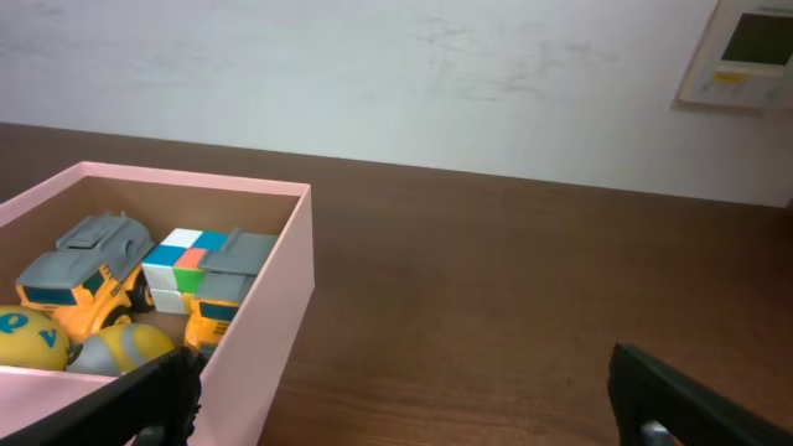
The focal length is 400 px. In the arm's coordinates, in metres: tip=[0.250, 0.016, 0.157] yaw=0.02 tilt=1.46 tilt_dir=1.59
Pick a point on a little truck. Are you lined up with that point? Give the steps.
Little truck: at (83, 285)
Where the gripper would land if lowered straight down: below the image
Gap right in the image ≈ -0.197 m
Gap up in the image ≈ 0.138 m
Image right, in the arm's axes = (cos(yaw), sin(yaw)) = (cos(0.02), sin(0.02)) = (1.000, 0.020)
Image up, in the arm's axes = (-sin(yaw), cos(yaw)) = (-0.020, 1.000)
Move = gap right × image right + gap up × image up = -0.197 × (1.000, 0.020) + 0.138 × (-0.020, 1.000) = (-0.200, 0.134) m
New position = tip + move = (0.250, 0.016) + (-0.200, 0.134) = (0.050, 0.150) m
Length of the move = √((-0.200)² + 0.134²) = 0.241 m
Lined up (within 0.02 m)? 0.241 ≥ 0.02, so no
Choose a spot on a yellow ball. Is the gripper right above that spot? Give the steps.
Yellow ball: at (34, 341)
Where the gripper would land if lowered straight down: below the image
Gap right in the image ≈ -0.189 m
Gap up in the image ≈ 0.088 m
Image right, in the arm's axes = (cos(yaw), sin(yaw)) = (cos(0.02), sin(0.02)) = (1.000, 0.020)
Image up, in the arm's axes = (-sin(yaw), cos(yaw)) = (-0.020, 1.000)
Move = gap right × image right + gap up × image up = -0.189 × (1.000, 0.020) + 0.088 × (-0.020, 1.000) = (-0.191, 0.084) m
New position = tip + move = (0.250, 0.016) + (-0.191, 0.084) = (0.059, 0.100) m
Length of the move = √((-0.191)² + 0.084²) = 0.209 m
Lined up (within 0.02 m)? 0.209 ≥ 0.02, so no
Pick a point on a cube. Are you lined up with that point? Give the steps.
Cube: at (188, 274)
Where the gripper would land if lowered straight down: below the image
Gap right in the image ≈ -0.147 m
Gap up in the image ≈ 0.174 m
Image right, in the arm's axes = (cos(yaw), sin(yaw)) = (cos(0.02), sin(0.02)) = (1.000, 0.020)
Image up, in the arm's axes = (-sin(yaw), cos(yaw)) = (-0.020, 1.000)
Move = gap right × image right + gap up × image up = -0.147 × (1.000, 0.020) + 0.174 × (-0.020, 1.000) = (-0.150, 0.171) m
New position = tip + move = (0.250, 0.016) + (-0.150, 0.171) = (0.100, 0.187) m
Length of the move = √((-0.150)² + 0.171²) = 0.227 m
Lined up (within 0.02 m)? 0.227 ≥ 0.02, so no
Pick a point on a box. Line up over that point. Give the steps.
Box: at (171, 198)
Where the gripper would land if lowered straight down: below the image
Gap right in the image ≈ -0.178 m
Gap up in the image ≈ 0.228 m
Image right, in the arm's axes = (cos(yaw), sin(yaw)) = (cos(0.02), sin(0.02)) = (1.000, 0.020)
Image up, in the arm's axes = (-sin(yaw), cos(yaw)) = (-0.020, 1.000)
Move = gap right × image right + gap up × image up = -0.178 × (1.000, 0.020) + 0.228 × (-0.020, 1.000) = (-0.183, 0.224) m
New position = tip + move = (0.250, 0.016) + (-0.183, 0.224) = (0.067, 0.240) m
Length of the move = √((-0.183)² + 0.224²) = 0.289 m
Already lined up (within 0.02 m)? 0.289 ≥ 0.02, so no
